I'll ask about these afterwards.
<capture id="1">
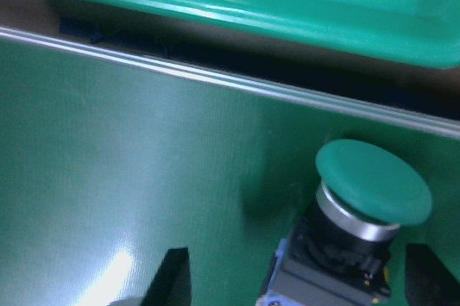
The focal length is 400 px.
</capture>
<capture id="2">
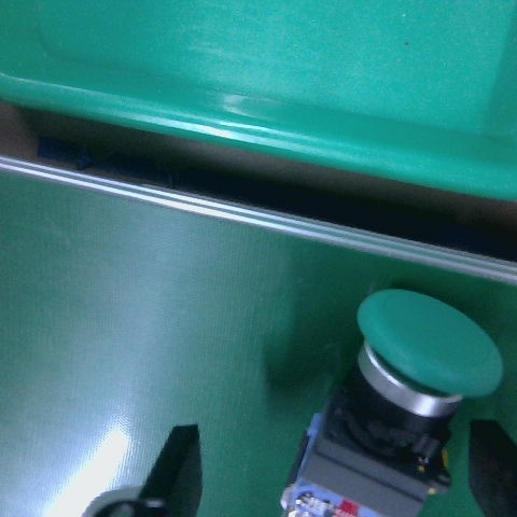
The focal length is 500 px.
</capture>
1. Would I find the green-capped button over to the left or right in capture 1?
right
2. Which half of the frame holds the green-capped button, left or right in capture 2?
right
